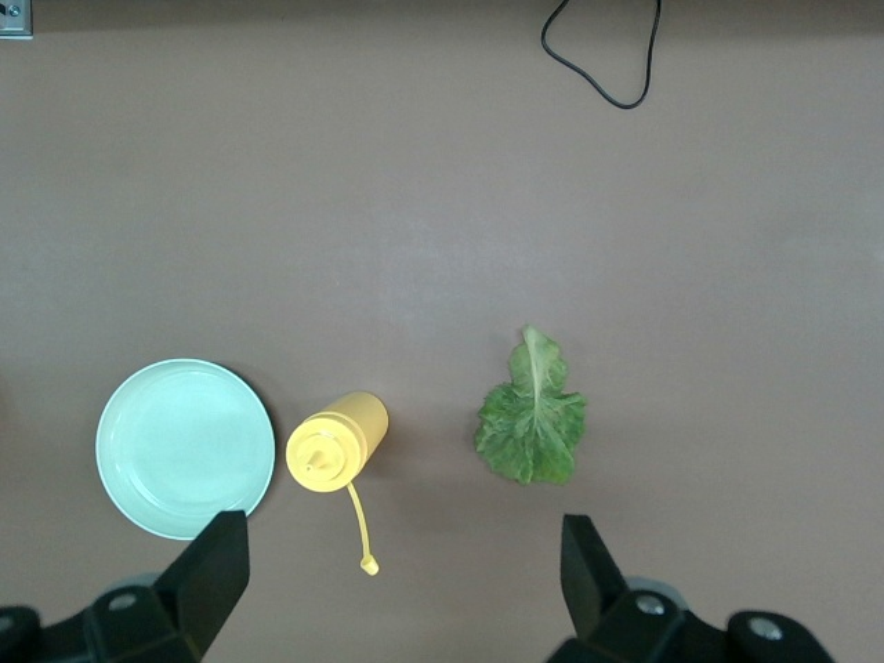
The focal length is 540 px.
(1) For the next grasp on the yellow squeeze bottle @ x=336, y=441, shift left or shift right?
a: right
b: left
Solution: b: left
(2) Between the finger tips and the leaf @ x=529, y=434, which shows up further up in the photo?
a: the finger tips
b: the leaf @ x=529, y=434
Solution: b: the leaf @ x=529, y=434
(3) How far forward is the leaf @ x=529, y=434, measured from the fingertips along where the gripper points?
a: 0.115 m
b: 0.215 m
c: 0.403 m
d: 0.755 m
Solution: c: 0.403 m
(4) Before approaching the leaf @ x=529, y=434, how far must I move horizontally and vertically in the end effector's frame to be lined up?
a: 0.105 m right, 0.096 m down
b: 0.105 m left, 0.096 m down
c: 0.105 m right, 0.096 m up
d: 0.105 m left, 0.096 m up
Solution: a: 0.105 m right, 0.096 m down
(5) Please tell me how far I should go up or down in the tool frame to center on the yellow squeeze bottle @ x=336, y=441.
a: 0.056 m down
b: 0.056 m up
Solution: a: 0.056 m down
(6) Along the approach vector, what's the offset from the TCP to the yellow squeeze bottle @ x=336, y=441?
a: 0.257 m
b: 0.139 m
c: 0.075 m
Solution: a: 0.257 m
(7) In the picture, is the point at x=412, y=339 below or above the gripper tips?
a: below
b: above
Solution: b: above
